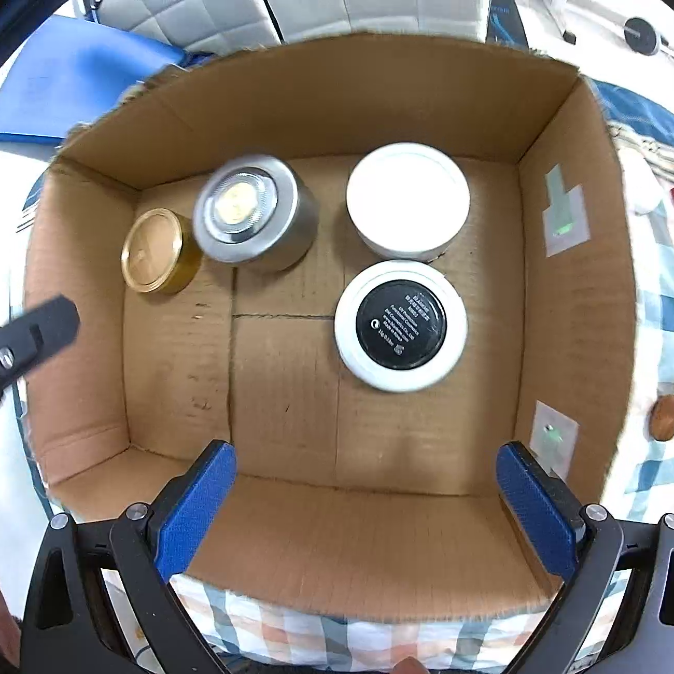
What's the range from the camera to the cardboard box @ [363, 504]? ~198 mm
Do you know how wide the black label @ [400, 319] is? ~46 mm
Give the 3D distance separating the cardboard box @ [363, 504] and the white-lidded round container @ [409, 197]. ~188 mm
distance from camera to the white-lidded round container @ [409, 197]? ~148 mm
